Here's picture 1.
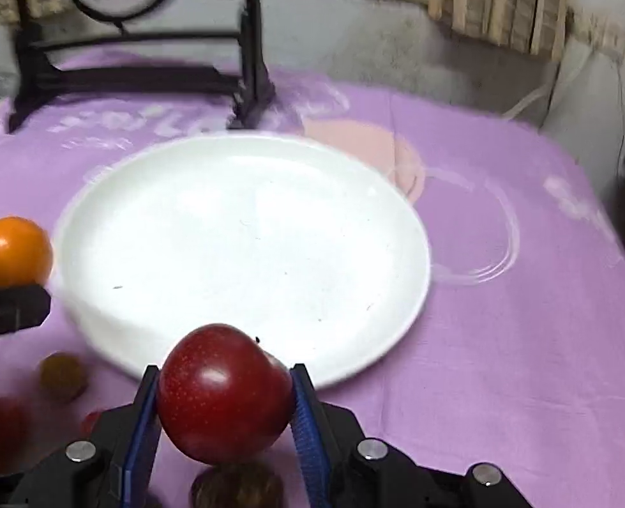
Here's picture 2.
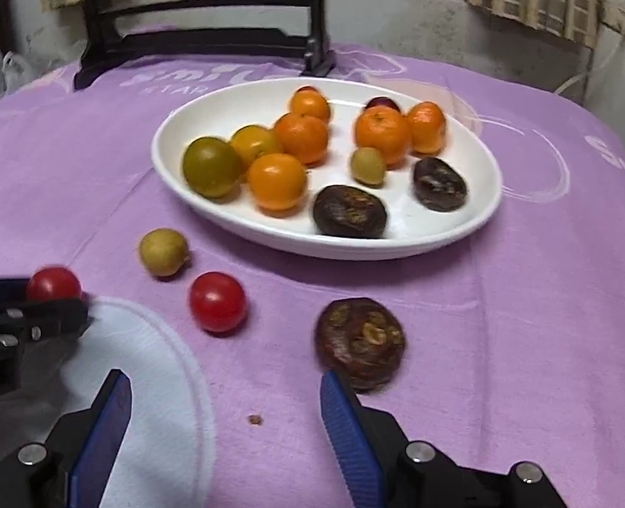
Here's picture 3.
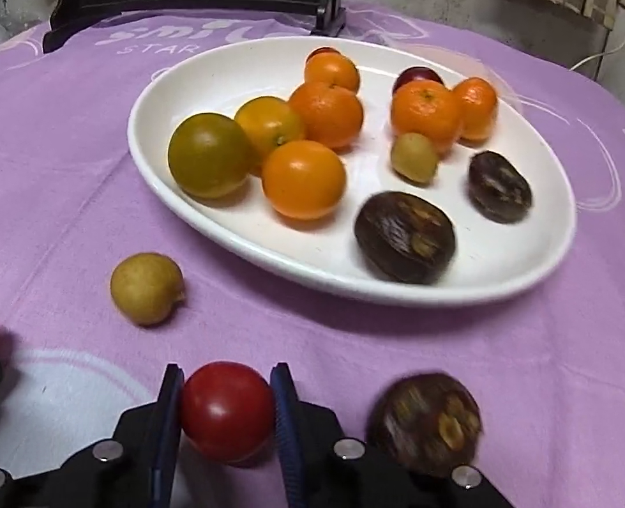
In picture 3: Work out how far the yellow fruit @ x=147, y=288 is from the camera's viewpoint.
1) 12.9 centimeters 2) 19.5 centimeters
1

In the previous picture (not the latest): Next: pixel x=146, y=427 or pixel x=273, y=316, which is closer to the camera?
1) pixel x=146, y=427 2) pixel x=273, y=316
1

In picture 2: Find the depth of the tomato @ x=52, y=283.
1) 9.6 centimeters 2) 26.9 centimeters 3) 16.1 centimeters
3

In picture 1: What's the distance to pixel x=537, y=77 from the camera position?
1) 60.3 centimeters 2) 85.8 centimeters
2

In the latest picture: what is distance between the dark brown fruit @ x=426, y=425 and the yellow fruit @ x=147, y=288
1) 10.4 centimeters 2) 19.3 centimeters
1

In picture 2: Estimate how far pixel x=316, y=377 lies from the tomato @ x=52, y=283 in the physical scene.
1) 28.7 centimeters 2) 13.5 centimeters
2

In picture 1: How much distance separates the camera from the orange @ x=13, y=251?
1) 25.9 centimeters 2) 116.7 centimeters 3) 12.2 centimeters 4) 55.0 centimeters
3

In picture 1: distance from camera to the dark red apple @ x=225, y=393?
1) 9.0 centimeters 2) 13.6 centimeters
1

